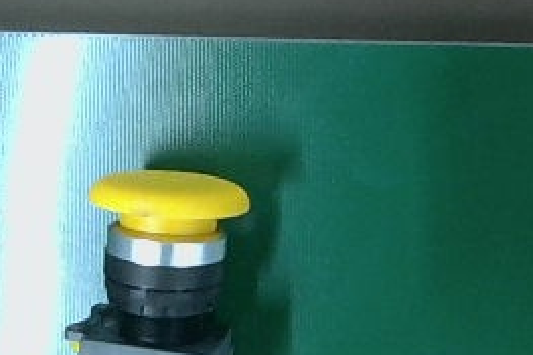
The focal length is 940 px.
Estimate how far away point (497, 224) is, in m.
0.237
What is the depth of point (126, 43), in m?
0.249
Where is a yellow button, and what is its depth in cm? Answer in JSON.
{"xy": [155, 201], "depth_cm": 22.3}
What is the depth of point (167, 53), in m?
0.247
